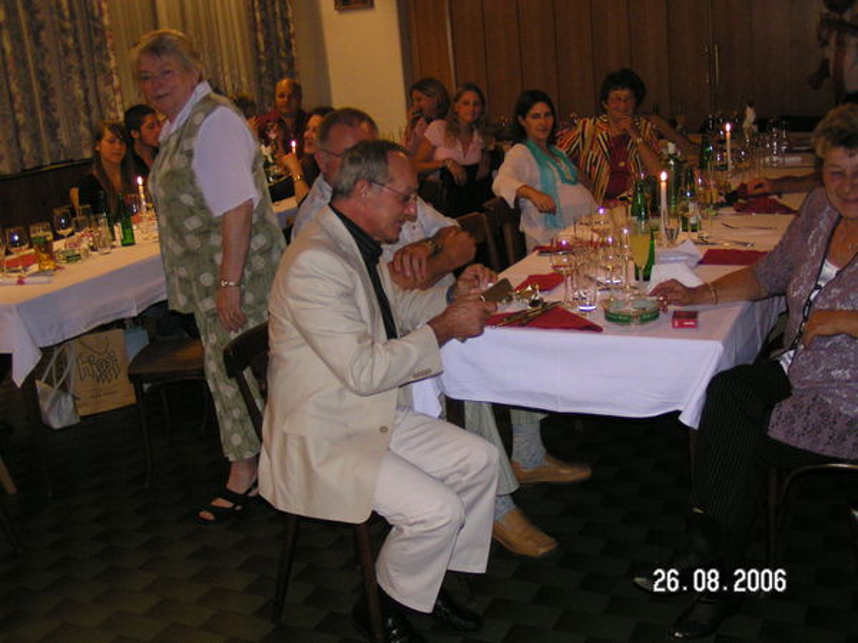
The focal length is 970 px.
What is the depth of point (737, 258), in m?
3.075
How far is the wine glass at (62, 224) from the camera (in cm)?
468.3
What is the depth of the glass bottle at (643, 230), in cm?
289.9
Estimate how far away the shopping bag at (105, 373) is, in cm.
453.7
